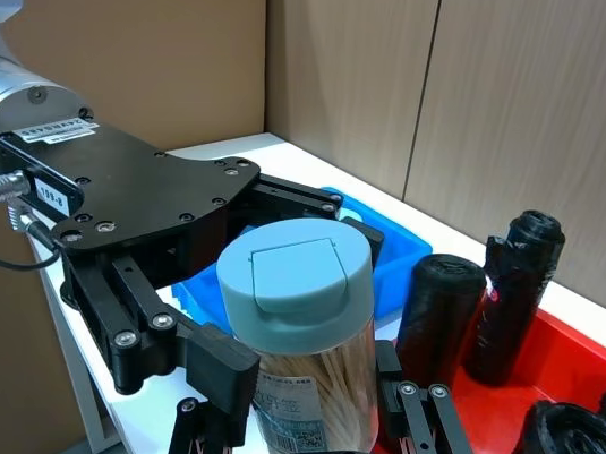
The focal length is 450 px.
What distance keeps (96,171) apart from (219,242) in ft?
0.171

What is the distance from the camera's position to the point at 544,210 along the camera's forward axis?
21.18 inches

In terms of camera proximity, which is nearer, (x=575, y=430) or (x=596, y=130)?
(x=575, y=430)

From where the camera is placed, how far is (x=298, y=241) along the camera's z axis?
139mm

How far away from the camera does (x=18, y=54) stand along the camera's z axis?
0.619 meters

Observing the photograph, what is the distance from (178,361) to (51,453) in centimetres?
107.6

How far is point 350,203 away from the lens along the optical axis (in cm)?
53.7

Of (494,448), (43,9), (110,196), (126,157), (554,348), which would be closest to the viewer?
(110,196)

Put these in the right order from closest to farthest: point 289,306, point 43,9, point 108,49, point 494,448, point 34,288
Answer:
point 289,306 < point 494,448 < point 43,9 < point 108,49 < point 34,288

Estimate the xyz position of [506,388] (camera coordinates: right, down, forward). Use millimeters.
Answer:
(182, 145, 398)

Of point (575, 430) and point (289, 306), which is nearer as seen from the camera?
point (289, 306)

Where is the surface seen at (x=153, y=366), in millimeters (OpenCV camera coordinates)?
(-39, 36, 117)

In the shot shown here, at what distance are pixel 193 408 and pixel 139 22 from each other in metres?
0.717

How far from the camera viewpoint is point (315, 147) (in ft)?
2.769

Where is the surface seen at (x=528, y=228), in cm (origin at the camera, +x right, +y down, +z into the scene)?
(17.2, 0.1, 33.9)

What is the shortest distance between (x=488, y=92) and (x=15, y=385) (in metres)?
0.936

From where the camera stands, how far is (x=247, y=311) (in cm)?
12.3

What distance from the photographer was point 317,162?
0.824m

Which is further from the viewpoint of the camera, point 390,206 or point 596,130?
point 390,206

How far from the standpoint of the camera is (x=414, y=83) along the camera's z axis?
24.95 inches

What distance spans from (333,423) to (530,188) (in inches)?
19.51

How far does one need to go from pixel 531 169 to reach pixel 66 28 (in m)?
0.669

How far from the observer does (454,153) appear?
2.014ft
